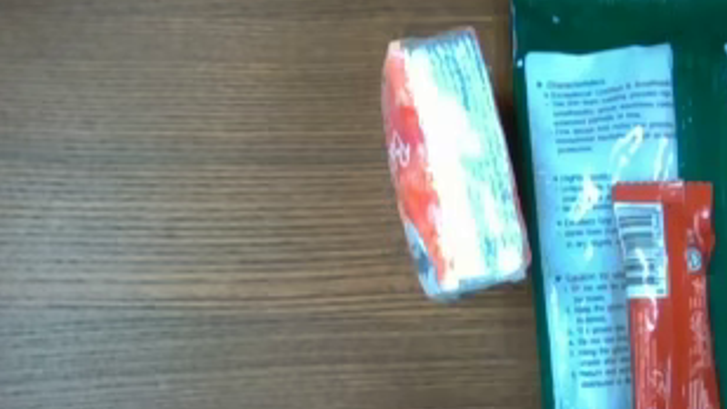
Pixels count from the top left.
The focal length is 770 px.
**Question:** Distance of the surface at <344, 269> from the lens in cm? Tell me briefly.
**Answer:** Depth: 25.8 cm.

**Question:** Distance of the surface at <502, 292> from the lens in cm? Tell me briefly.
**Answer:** Depth: 25.9 cm.

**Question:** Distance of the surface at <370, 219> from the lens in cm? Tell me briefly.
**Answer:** Depth: 26.0 cm.

